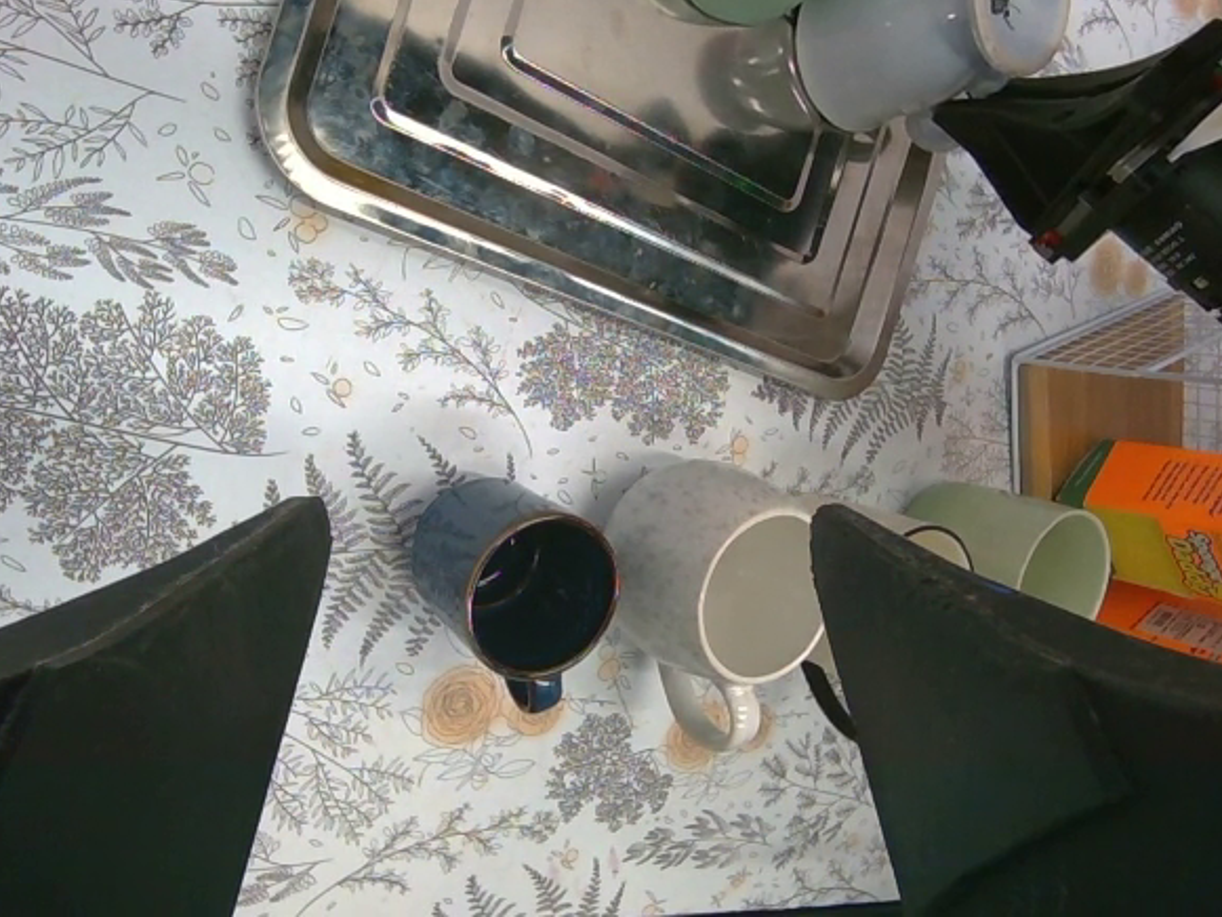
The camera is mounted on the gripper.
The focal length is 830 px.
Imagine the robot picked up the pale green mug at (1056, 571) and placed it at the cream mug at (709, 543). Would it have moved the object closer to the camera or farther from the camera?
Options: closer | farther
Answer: closer
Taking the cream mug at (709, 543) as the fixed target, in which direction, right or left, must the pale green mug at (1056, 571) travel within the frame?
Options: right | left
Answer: left
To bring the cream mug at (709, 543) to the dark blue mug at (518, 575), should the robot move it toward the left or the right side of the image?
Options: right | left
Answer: left
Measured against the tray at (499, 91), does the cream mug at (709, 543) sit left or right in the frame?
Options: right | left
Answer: right
